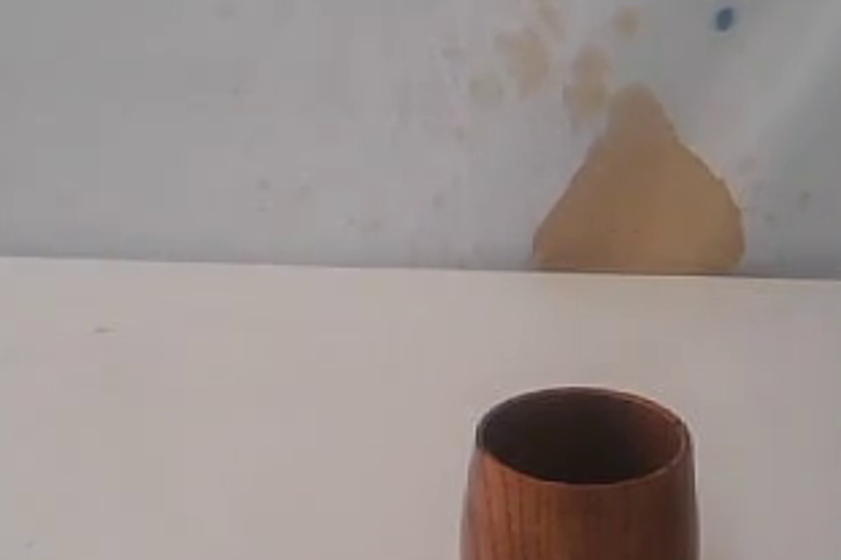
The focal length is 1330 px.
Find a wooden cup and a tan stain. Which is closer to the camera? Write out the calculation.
Wooden cup: pixel (580, 504), depth ~ 39.1 cm
Tan stain: pixel (647, 206), depth ~ 68.3 cm
Compare the depths: 39.1 < 68.3
Closer to the camera: wooden cup
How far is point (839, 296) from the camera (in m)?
0.69
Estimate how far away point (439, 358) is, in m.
0.63
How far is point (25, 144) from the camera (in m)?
0.71
